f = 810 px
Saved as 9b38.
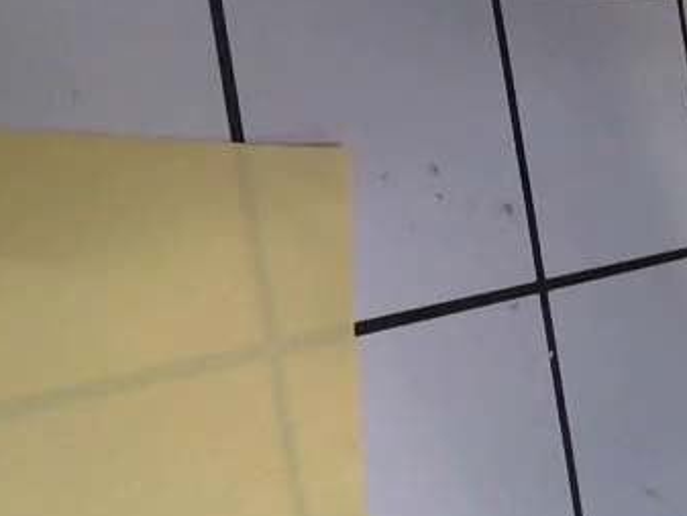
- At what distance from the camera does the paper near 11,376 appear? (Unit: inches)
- Approximately 6.8 inches.
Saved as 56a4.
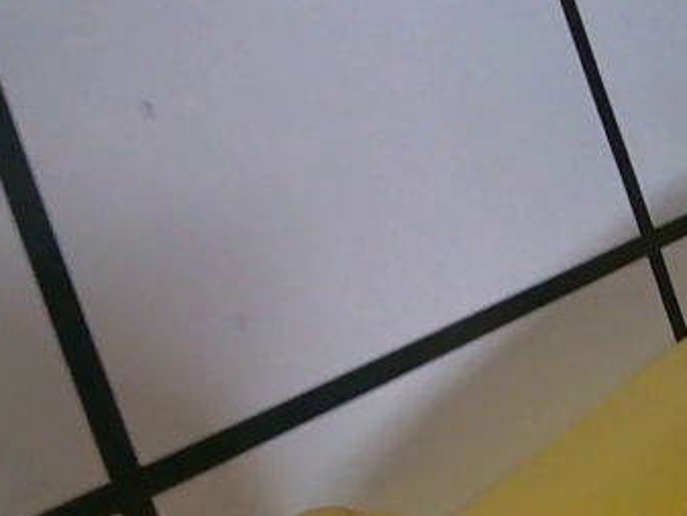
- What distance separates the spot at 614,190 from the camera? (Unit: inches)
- Approximately 5.6 inches.
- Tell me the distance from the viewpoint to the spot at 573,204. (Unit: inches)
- Approximately 5.4 inches.
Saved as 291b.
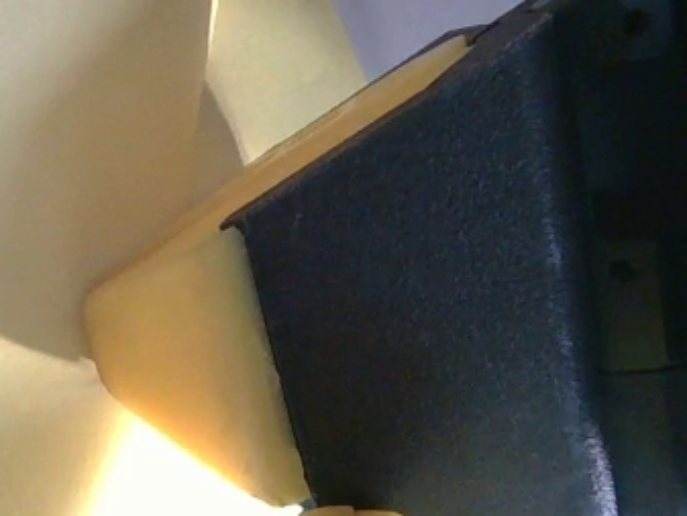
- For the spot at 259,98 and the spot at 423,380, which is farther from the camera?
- The spot at 259,98.
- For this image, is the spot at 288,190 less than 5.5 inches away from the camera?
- Yes.
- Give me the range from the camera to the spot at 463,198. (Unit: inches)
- Approximately 3.1 inches.
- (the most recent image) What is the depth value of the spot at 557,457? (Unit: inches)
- Approximately 3.3 inches.
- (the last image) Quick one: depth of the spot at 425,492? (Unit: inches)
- Approximately 3.5 inches.
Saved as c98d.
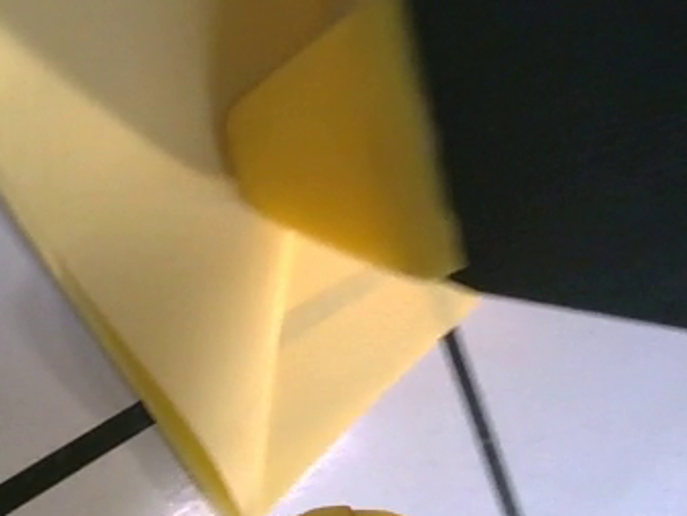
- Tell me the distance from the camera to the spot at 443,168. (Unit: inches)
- Approximately 3.4 inches.
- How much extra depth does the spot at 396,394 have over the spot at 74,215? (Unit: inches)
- Approximately 1.3 inches.
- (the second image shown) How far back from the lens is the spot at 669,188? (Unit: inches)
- Approximately 5.9 inches.
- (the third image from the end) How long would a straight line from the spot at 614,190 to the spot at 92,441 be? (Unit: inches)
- Approximately 3.8 inches.
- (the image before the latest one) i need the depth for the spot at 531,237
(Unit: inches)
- Approximately 3.1 inches.
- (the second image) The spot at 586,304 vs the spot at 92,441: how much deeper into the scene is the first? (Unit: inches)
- Approximately 1.6 inches.
